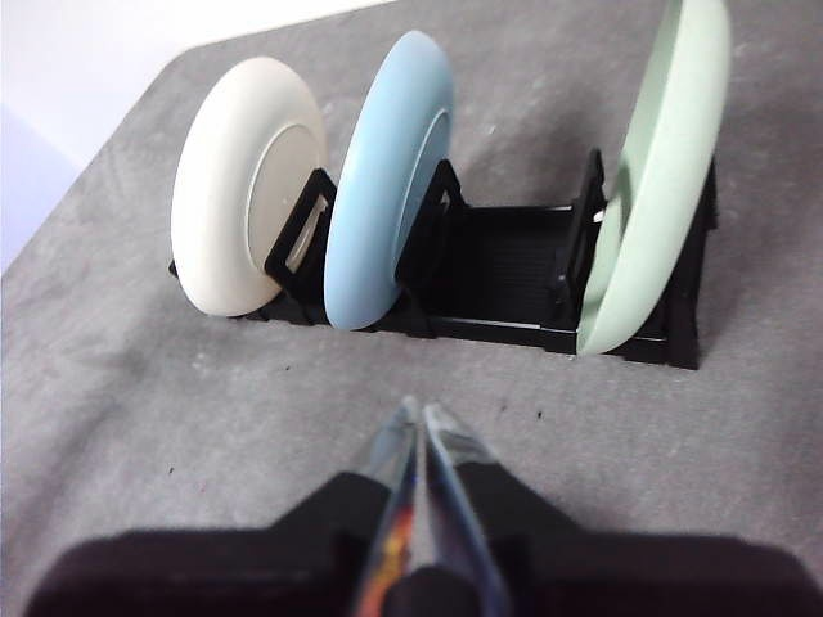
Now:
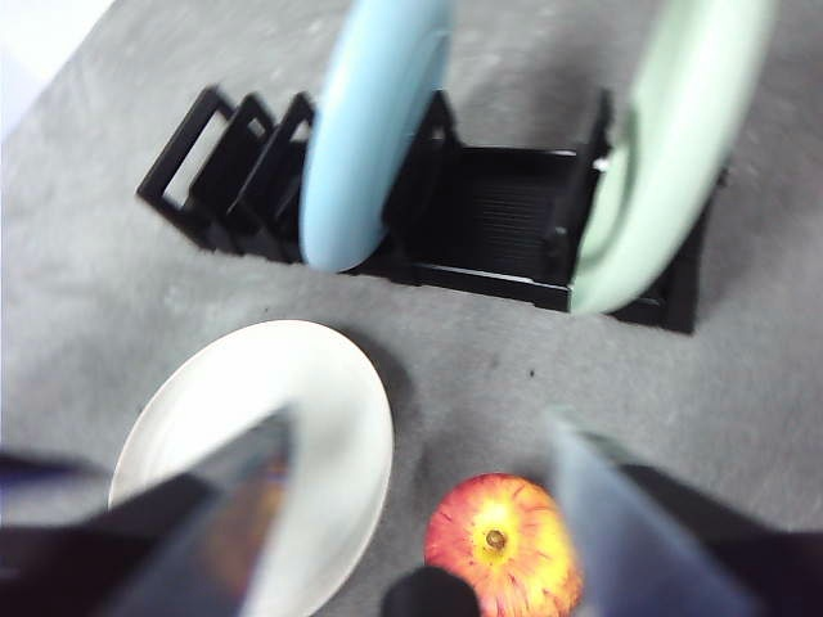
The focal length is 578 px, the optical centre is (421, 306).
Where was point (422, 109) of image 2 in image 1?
[429, 178]
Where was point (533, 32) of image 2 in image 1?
[524, 103]
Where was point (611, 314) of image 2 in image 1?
[612, 354]
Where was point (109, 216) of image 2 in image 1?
[141, 290]
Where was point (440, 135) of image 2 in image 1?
[445, 199]
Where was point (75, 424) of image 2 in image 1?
[110, 488]
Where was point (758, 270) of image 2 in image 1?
[745, 306]
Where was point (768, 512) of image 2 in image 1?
[773, 535]
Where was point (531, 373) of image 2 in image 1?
[539, 414]
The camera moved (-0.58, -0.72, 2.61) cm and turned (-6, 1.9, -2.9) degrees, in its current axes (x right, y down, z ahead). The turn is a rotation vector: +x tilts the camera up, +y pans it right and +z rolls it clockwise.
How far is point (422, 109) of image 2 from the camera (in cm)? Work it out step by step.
Match in image 1: (429, 178)
Lens distortion: small
Corrected for the turn = (429, 178) rotated by (6, -1.9, 2.9) degrees = (418, 113)
Parallax in x = 418 - 422 = -4 px, too small to triangulate
Depth ≈ 35.9 cm
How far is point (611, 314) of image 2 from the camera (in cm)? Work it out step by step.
Match in image 1: (612, 354)
Lens distortion: small
Corrected for the turn = (612, 354) rotated by (6, -1.9, 2.9) degrees = (589, 302)
Parallax in x = 589 - 611 = -22 px
Pixels from centre = 589 - 421 = 168 px
Depth = (focal length · move right - pixels from centre · move ahead) / parallax = (578 · (-0.58) - 168 · 2.61) / (-22) = (-335.24 - 438.48) / (-22) = -773.72 / (-22) = 35.2 cm
